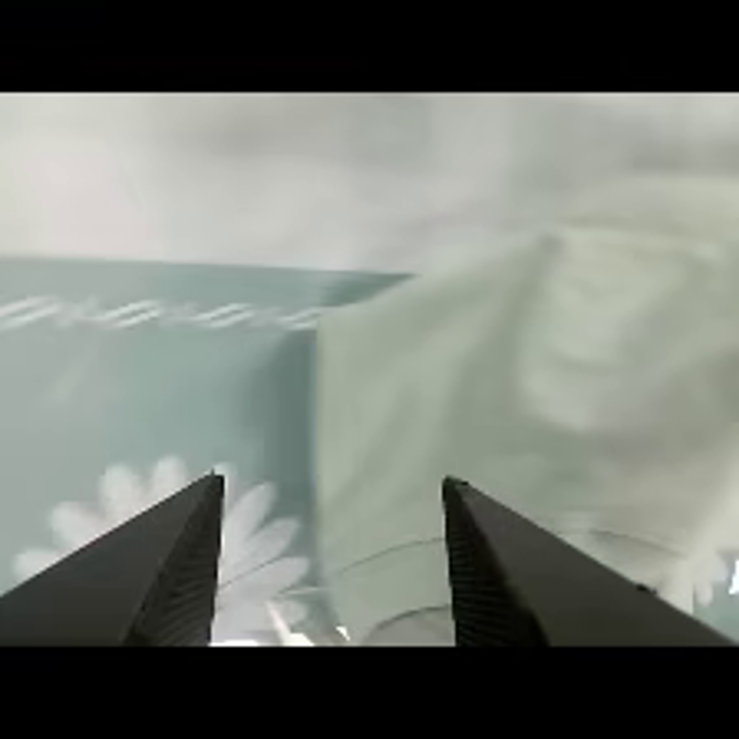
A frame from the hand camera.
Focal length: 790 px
less depth (pixel (734, 463) vs pixel (295, 308)) = pixel (295, 308)
camera depth of pixel (433, 288) (cm) = 33.2
pixel (354, 123) depth (from camera) (cm) = 30.2
